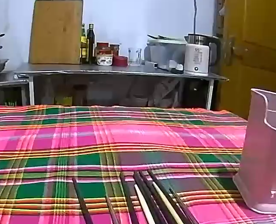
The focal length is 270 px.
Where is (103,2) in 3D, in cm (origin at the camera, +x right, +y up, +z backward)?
(-20.2, 73.7, -164.9)

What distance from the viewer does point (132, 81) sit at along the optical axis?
1.734m

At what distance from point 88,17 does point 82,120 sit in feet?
4.142

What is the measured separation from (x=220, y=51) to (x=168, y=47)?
1.089 ft

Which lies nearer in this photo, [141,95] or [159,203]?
[159,203]

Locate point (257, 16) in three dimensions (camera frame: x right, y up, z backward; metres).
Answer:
(0.811, 0.679, -1.590)

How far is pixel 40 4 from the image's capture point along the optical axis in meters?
1.513

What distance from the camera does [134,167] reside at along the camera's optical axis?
1.231 ft

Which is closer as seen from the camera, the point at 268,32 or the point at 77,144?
the point at 77,144

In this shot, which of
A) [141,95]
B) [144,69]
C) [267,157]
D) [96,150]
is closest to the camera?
[267,157]

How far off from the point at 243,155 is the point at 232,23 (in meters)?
1.429

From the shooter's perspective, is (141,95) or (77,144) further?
(141,95)

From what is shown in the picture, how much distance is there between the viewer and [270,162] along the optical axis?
0.932ft

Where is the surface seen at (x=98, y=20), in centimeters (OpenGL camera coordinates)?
(-23.7, 61.1, -166.6)

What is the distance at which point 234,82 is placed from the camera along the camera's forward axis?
1661 mm

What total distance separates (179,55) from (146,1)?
1.512 ft

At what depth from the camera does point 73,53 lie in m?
1.596

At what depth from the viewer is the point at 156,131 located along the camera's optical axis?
0.527 meters

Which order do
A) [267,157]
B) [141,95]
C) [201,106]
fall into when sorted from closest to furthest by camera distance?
[267,157], [201,106], [141,95]

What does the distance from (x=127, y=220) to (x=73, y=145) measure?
201mm

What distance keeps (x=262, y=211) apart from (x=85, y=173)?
242 millimetres

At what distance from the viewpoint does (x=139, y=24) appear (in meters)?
1.748

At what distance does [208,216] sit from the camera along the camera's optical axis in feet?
0.908
